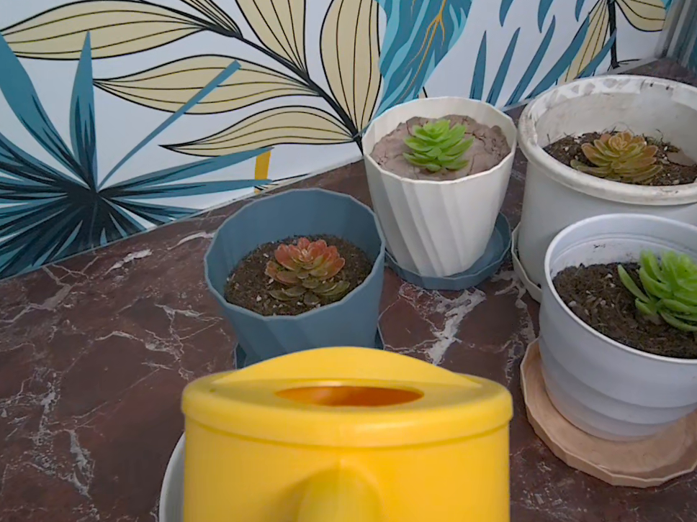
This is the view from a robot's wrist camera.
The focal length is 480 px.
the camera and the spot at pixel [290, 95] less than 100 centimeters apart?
yes
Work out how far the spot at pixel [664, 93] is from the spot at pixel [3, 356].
67.0 centimeters
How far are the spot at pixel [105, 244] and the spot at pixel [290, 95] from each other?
29.8 centimeters
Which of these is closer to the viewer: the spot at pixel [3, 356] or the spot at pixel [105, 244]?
the spot at pixel [3, 356]
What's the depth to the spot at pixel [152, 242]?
58.2 centimeters
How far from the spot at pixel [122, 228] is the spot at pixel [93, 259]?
6.1 centimeters
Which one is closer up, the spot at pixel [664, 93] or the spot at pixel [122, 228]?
the spot at pixel [664, 93]
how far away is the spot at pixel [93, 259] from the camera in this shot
56.9 centimeters
